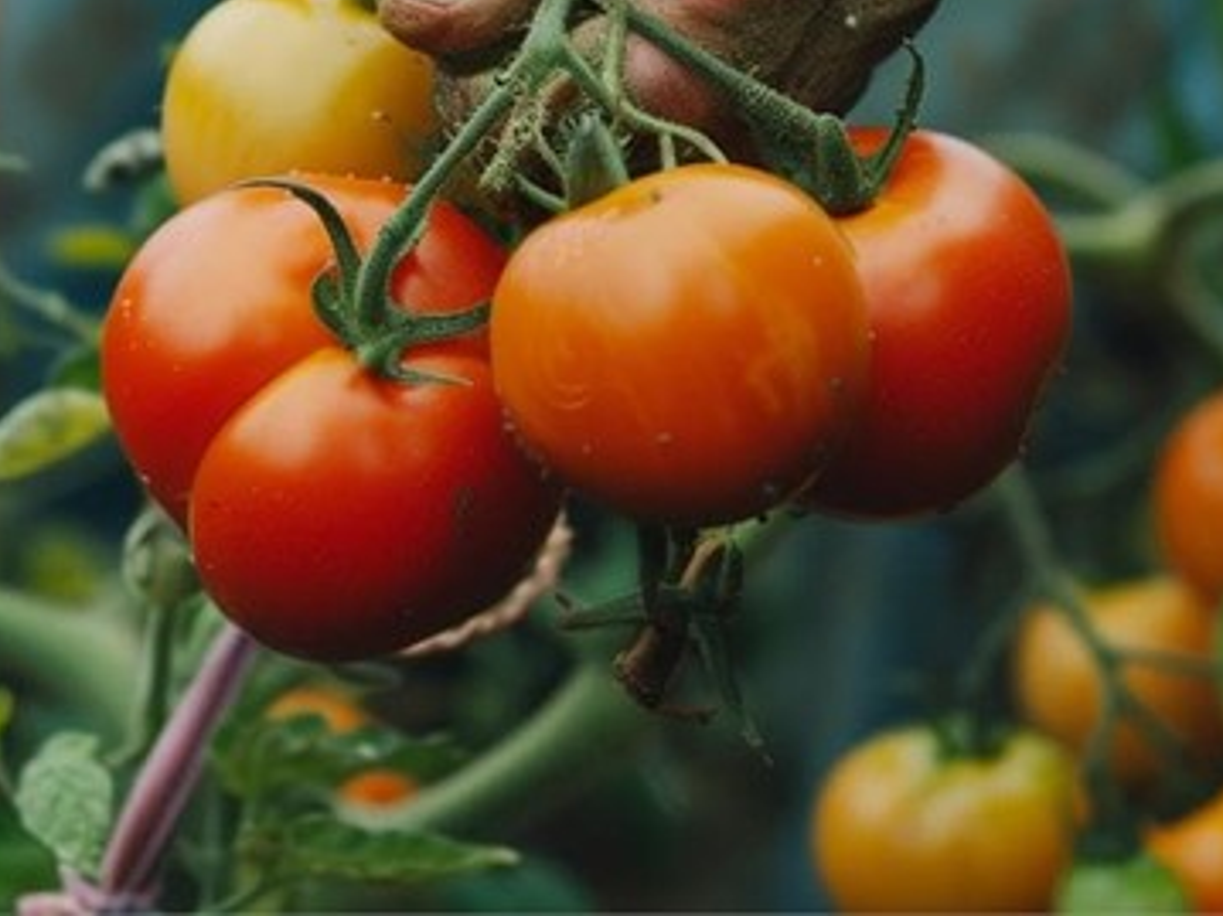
Q: Check the length of the cluster of tomatoes seen at (x=560, y=352). Measure in centimetres. No need to be exact.
A: 15 cm
Q: How far away from the viewer does the cluster of tomatoes seen at (x=560, y=352) sit (centimetres)? No need to be exact.
A: 70 cm
